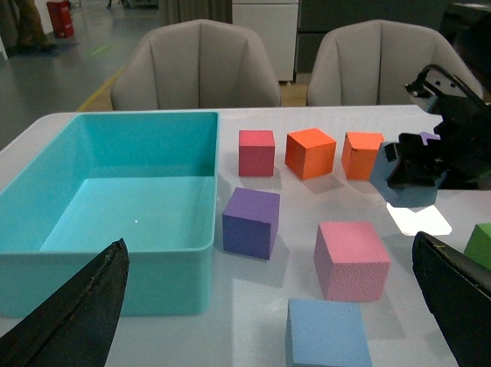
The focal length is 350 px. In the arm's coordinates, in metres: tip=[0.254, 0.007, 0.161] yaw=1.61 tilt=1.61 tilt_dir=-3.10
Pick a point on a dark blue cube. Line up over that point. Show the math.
Dark blue cube: at (410, 197)
Spot straight below the gripper: below the picture
Gap right in the picture ≈ 0.202 m
Gap up in the picture ≈ 0.247 m
Picture right, in the arm's axes = (cos(yaw), sin(yaw)) = (cos(1.61), sin(1.61)) = (-0.039, 0.999)
Picture up, in the arm's axes = (-sin(yaw), cos(yaw)) = (-0.999, -0.039)
Move = gap right * picture right + gap up * picture up = 0.202 * (-0.039, 0.999) + 0.247 * (-0.999, -0.039) = (-0.255, 0.192) m
Target = tip + move = (0.254, 0.007) + (-0.255, 0.192) = (-0.001, 0.199) m
Length of the move = sqrt((-0.255)^2 + 0.192^2) = 0.319 m
Lined up before the move (within 0.02 m)? 0.319 >= 0.02, so no
